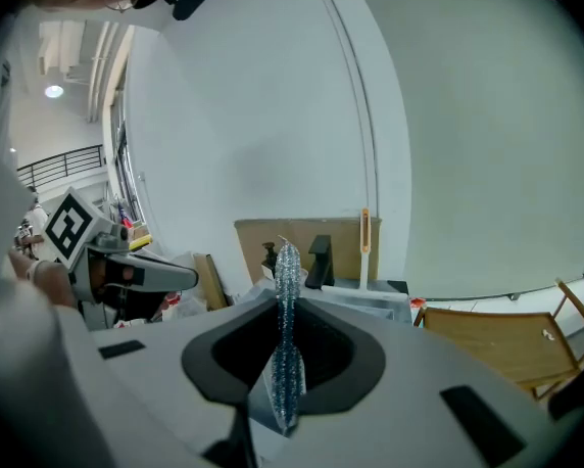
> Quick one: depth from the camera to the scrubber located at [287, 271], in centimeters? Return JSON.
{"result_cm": 11.5}
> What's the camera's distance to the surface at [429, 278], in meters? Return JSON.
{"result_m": 0.488}
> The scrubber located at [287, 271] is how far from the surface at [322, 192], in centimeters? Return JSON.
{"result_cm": 42.7}
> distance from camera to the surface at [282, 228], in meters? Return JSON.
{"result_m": 0.590}
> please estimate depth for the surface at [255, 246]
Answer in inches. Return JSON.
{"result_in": 27.5}
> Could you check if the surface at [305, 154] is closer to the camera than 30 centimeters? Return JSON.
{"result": false}
